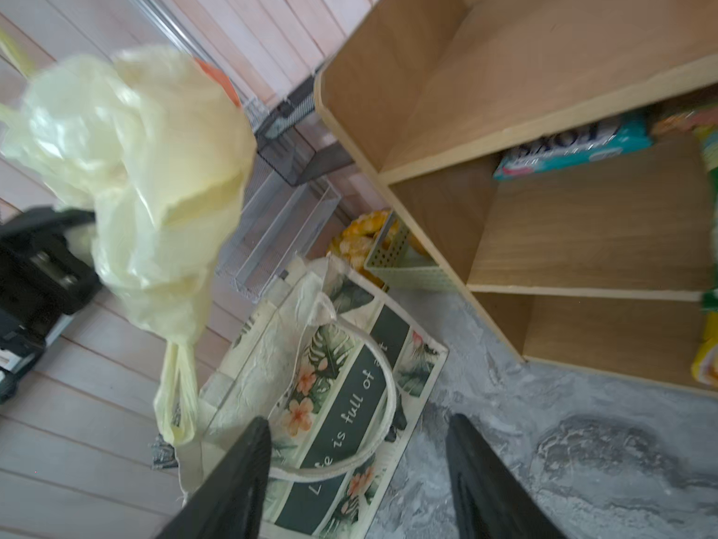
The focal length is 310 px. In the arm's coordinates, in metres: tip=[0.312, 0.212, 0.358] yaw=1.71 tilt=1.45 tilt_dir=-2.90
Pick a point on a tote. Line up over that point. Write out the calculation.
Tote: pixel (333, 367)
Going straight down, the gripper lands: below the image
Offset right in the image ≈ -0.178 m
Offset up in the image ≈ 0.199 m
Image right, in the arm's axes = (cos(yaw), sin(yaw)) = (cos(1.71), sin(1.71)) = (-0.139, 0.990)
Image up, in the arm's axes = (-sin(yaw), cos(yaw)) = (-0.990, -0.139)
Move = offset right × image right + offset up × image up = -0.178 × (-0.139, 0.990) + 0.199 × (-0.990, -0.139) = (-0.172, -0.204) m
Target = tip + move = (0.312, 0.212) + (-0.172, -0.204) = (0.140, 0.008) m
Distance to move = √((-0.172)² + (-0.204)²) = 0.267 m
Lined up before moving (within 0.02 m)? 0.267 ≥ 0.02, so no
